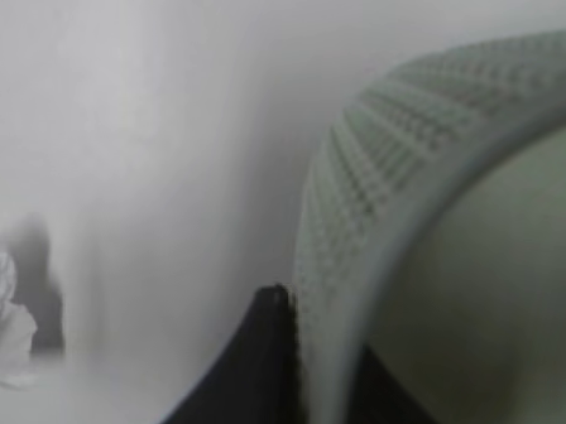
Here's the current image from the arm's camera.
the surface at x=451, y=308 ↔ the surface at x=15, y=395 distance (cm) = 13.7
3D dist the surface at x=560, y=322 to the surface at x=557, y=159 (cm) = 4.5
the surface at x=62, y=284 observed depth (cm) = 19.6
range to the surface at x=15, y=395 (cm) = 20.1
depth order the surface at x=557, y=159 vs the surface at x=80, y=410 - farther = surface at x=80, y=410
